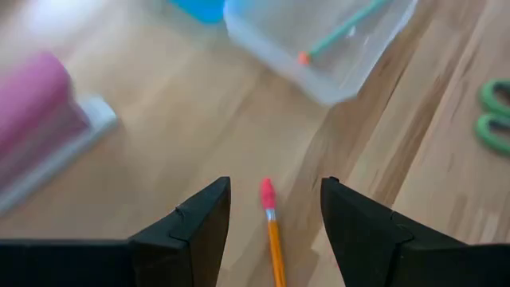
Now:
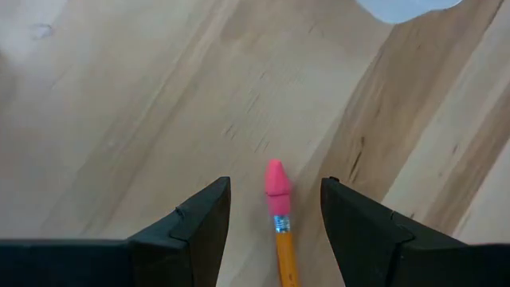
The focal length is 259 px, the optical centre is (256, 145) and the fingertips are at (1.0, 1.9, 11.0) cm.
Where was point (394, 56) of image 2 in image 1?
[331, 125]
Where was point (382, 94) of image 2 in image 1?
[327, 146]
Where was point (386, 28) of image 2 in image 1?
[324, 110]
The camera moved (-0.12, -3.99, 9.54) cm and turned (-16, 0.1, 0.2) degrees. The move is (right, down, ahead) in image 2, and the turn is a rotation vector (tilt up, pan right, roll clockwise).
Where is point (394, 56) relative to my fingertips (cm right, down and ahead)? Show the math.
In image 1: (331, 125)
Lens distortion: small
With the camera's turn undone = (331, 125) rotated by (16, -0.1, -0.2) degrees = (335, 48)
Shift in x = 335 - 394 = -59 px
Pixels from centre = 335 - 256 = 79 px
Depth = (focal length * move right - pixels from centre * move ahead) / shift = (259 * (-0.12) - 79 * 9.54) / (-59) = (-31.08 - 753.66) / (-59) = -784.74 / (-59) = 13.3 cm
Right of the camera: about 7.2 cm
Down from the camera: about -4.7 cm
Offset = (right, down, depth) - fingertips = (7.2, -4.7, 13.3) - (1.0, 1.9, 11.0) = (6.2, -6.6, 2.3) cm
Between the fingers? no
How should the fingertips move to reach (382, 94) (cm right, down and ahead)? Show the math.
In image 1: (327, 146)
Lens distortion: small
With the camera's turn undone = (327, 146) rotated by (16, -0.1, -0.2) degrees = (329, 72)
Shift in x = 329 - 382 = -53 px
Pixels from centre = 329 - 256 = 73 px
Depth = (focal length * move right - pixels from centre * move ahead) / shift = (259 * (-0.12) - 73 * 9.54) / (-53) = (-31.08 - 696.42) / (-53) = -727.5 / (-53) = 13.7 cm
Right of the camera = (x - centre x) * depth / focal length = (382 - 256) * 13.7 / 259 = 6.7 cm
Down from the camera = (y - centre y) * depth / focal length = (94 - 145) * 13.7 / 259 = -2.7 cm
Offset = (right, down, depth) - fingertips = (6.7, -2.7, 13.7) - (1.0, 1.9, 11.0) = (5.7, -4.6, 2.7) cm
Between the fingers? no
